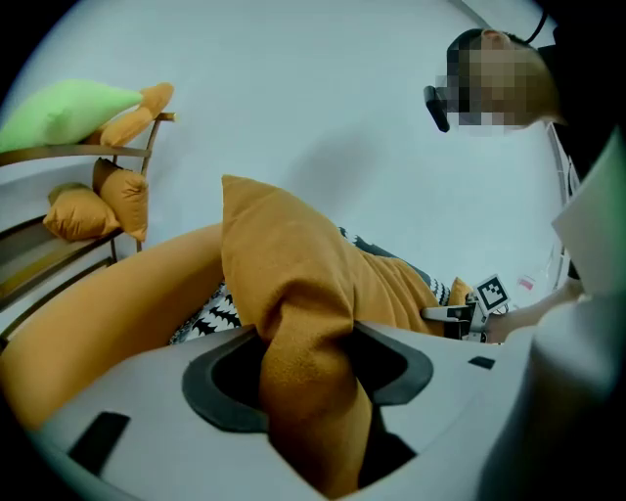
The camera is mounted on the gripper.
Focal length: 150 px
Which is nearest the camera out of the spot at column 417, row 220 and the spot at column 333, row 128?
spot at column 333, row 128
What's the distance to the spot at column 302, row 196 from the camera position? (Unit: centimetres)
46.2
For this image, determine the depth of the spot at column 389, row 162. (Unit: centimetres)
41.6
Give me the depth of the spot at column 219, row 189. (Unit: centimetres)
44.4
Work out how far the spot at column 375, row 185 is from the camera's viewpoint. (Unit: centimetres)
44.5
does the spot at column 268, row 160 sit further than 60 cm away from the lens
no
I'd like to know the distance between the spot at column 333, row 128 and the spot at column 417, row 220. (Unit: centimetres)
44.4
